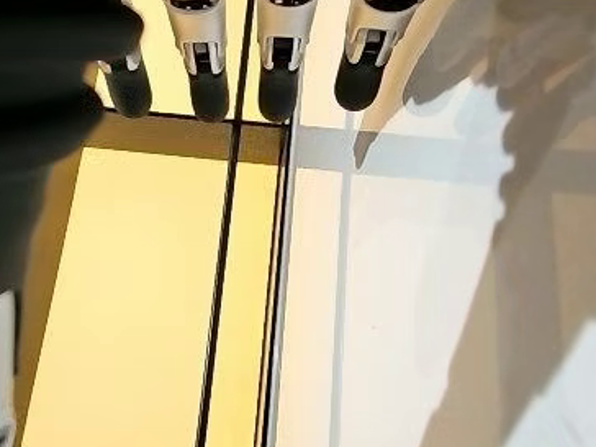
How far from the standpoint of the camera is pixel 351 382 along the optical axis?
196 millimetres

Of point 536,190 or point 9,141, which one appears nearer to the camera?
point 9,141

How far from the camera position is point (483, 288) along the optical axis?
9.0 centimetres

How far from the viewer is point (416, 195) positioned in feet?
0.461

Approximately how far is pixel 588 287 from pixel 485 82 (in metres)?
0.048

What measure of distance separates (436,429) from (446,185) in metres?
0.049

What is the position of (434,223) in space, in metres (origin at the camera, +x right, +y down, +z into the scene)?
(0.029, 0.000, 0.120)

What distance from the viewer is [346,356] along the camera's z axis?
0.216m

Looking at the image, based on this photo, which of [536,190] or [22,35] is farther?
[536,190]

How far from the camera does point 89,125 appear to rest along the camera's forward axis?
5.8 cm

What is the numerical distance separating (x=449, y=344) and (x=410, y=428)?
28 millimetres

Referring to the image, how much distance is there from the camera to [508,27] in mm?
94

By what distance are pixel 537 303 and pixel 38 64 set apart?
6.8cm

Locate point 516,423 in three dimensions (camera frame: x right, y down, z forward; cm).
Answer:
(2.9, 2.7, 7.5)

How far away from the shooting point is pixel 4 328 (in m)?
0.059

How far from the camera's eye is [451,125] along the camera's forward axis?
4.65 inches

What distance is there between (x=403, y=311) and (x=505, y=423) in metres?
0.057

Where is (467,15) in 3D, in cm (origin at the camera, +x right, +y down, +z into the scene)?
(3.4, -4.3, 11.6)

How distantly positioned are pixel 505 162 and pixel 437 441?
5.2 centimetres

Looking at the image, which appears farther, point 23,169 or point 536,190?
point 536,190

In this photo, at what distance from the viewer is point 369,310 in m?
0.177
